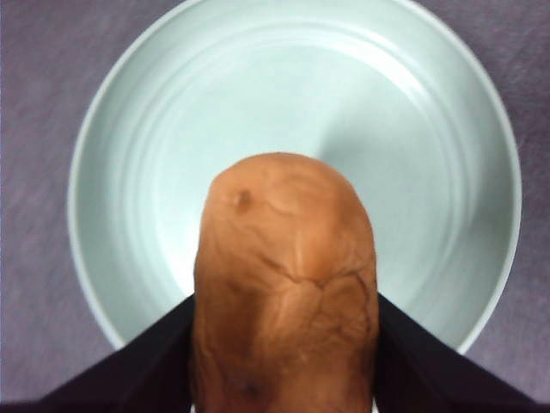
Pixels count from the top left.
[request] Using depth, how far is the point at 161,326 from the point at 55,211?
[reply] 15.1 centimeters
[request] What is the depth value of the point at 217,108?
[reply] 19.2 centimeters
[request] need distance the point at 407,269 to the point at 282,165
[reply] 10.9 centimeters
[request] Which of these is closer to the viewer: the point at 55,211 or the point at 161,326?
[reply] The point at 161,326
